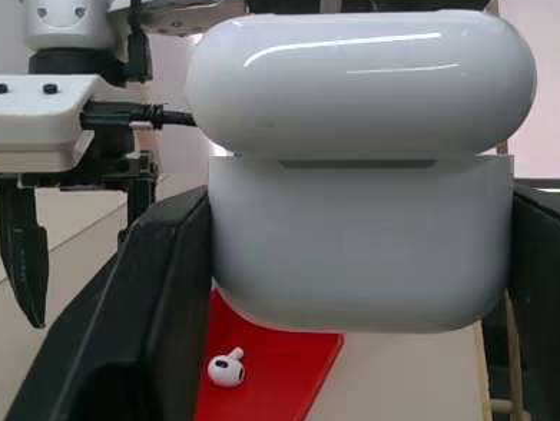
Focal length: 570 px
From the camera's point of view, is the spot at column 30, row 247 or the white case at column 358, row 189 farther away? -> the spot at column 30, row 247
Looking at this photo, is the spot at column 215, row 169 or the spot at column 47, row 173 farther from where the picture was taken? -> the spot at column 47, row 173
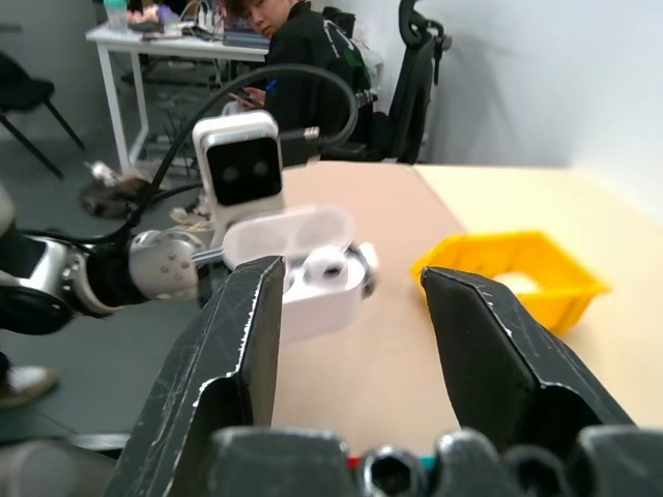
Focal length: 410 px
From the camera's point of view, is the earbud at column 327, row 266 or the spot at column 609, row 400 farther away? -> the earbud at column 327, row 266
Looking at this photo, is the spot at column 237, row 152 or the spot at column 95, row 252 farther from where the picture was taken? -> the spot at column 95, row 252
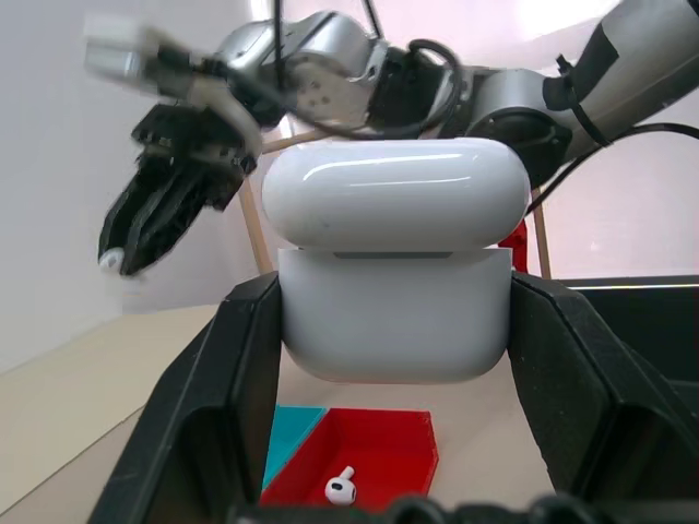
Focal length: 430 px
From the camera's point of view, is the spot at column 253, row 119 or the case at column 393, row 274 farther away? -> the spot at column 253, row 119
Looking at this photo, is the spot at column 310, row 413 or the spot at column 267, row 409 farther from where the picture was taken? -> the spot at column 310, row 413
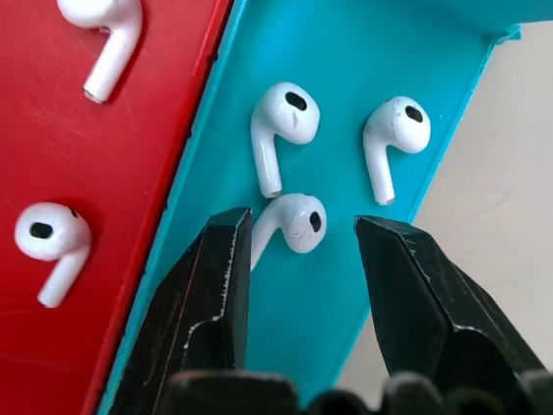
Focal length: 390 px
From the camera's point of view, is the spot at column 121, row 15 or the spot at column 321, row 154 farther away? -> the spot at column 321, row 154
